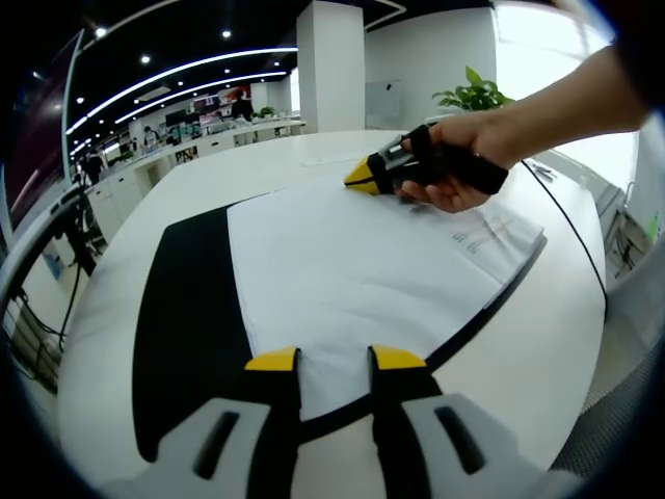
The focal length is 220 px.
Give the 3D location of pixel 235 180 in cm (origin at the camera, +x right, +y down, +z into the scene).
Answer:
(-21.0, -14.5, 41.1)

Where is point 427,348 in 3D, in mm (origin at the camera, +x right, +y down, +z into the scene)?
(57, 62, 117)

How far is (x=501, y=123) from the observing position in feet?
0.429

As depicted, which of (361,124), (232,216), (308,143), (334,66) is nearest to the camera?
(232,216)

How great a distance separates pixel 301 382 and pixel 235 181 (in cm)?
41.6

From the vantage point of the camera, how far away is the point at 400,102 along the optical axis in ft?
8.557

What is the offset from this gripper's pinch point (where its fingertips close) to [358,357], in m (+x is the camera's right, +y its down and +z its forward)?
(0.011, 0.005, 0.002)

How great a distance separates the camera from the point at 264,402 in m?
0.063

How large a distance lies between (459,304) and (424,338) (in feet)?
0.136

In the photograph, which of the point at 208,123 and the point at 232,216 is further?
the point at 208,123

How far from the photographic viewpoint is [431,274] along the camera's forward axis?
16.4 cm

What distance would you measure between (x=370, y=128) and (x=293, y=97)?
3653mm

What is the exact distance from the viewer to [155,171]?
2040 mm

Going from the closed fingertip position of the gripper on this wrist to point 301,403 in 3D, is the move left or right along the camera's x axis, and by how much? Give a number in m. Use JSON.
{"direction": "left", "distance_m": 0.021}

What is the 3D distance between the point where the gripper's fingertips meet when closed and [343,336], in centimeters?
1.4

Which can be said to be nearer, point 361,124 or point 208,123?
point 361,124

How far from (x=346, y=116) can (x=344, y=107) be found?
0.141 metres

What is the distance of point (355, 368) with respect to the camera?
0.366 feet

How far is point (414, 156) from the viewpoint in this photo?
221 mm

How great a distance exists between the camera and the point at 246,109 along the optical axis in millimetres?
3399

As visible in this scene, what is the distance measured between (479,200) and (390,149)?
0.119 metres

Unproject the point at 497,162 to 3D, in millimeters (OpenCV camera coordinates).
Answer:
(151, -80, 150)

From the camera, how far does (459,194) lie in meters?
0.207

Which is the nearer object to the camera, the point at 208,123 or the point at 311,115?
the point at 311,115

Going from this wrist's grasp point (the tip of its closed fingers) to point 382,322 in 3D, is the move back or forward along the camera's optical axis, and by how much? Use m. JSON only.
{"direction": "forward", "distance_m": 0.020}

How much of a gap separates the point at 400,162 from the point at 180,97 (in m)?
7.542

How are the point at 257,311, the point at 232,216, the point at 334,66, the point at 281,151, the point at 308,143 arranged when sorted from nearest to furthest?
the point at 257,311 → the point at 232,216 → the point at 281,151 → the point at 308,143 → the point at 334,66
